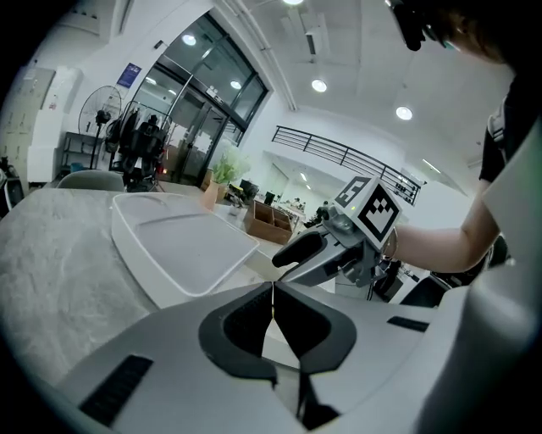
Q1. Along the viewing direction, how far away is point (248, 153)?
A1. I'd say 451.2 cm.

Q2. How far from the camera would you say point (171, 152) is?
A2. Roughly 257.6 cm from the viewpoint.

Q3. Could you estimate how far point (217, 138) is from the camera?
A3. It's about 347.6 cm away.

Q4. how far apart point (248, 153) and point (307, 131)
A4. Somewhere around 256.8 cm.

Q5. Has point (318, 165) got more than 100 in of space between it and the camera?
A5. Yes

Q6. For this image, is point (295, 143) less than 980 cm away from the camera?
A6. Yes

